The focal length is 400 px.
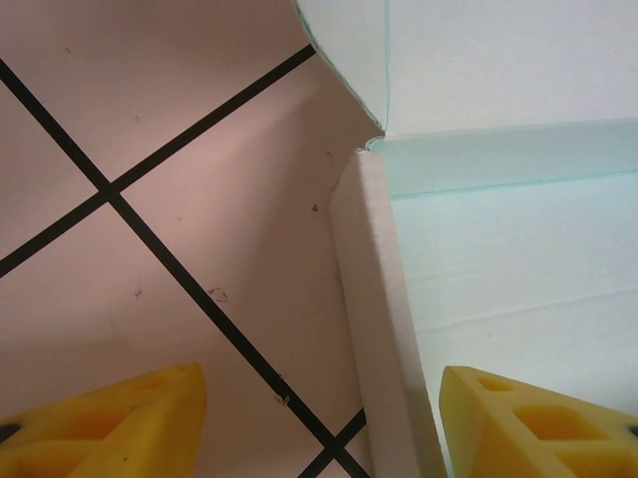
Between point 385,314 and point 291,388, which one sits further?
point 291,388

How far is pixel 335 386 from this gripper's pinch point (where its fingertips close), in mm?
27

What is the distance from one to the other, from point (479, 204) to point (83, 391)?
136 millimetres

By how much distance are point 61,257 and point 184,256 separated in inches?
1.33

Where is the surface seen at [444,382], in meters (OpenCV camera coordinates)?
(0.030, 0.033, 0.093)

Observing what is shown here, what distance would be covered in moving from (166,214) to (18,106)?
54mm

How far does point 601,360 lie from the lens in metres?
0.14

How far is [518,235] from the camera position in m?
0.14

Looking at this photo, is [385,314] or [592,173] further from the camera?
[592,173]

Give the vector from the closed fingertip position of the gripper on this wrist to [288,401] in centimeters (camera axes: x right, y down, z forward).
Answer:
(-1.0, 1.3, 2.1)

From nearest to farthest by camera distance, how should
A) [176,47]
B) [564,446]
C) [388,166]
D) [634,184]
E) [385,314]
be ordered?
[564,446] < [385,314] < [388,166] < [176,47] < [634,184]

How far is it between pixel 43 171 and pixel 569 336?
177 millimetres

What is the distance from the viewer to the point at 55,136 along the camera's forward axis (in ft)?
0.38

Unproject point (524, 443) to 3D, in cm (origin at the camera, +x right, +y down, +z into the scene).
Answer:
(3.2, 3.1, 6.0)

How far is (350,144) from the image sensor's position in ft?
0.44

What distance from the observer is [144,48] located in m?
0.13

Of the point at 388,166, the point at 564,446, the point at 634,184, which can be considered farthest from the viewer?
the point at 634,184

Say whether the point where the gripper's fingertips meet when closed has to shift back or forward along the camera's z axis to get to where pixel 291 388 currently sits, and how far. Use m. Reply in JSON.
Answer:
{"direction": "forward", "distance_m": 0.022}

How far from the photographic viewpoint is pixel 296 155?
12.9 cm

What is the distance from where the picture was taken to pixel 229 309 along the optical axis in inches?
4.59

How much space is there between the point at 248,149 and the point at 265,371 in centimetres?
6.9

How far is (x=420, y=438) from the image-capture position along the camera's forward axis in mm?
76

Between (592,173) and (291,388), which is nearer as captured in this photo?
(291,388)

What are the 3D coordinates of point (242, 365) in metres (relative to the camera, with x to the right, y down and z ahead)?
(-0.022, 0.036, 0.115)

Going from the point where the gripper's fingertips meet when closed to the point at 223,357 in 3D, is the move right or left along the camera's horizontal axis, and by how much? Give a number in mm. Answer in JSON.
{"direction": "left", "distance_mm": 28}

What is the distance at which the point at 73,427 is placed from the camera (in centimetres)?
6.8

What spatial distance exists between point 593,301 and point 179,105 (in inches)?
6.20
